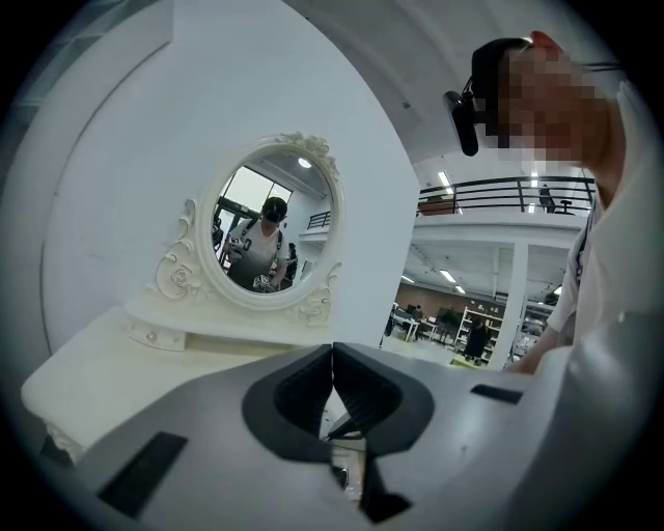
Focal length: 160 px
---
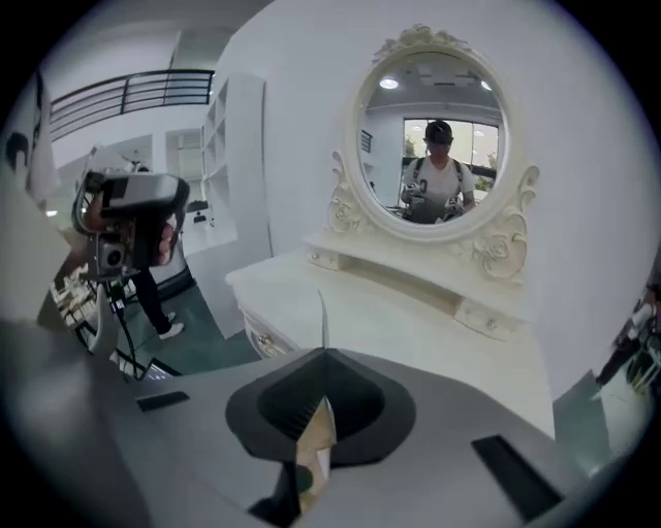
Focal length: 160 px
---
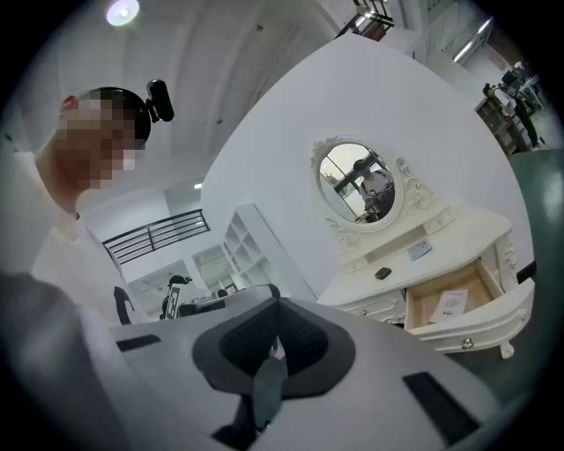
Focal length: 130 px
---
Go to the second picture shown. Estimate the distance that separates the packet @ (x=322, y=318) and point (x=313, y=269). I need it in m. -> ~0.245 m
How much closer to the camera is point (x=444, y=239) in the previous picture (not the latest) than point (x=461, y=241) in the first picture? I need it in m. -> 1.863 m
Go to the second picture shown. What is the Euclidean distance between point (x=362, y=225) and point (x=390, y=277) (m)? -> ~0.214 m
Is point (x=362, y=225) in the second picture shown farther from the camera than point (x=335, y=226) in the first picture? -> No
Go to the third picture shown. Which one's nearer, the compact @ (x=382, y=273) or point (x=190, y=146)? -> The compact @ (x=382, y=273)
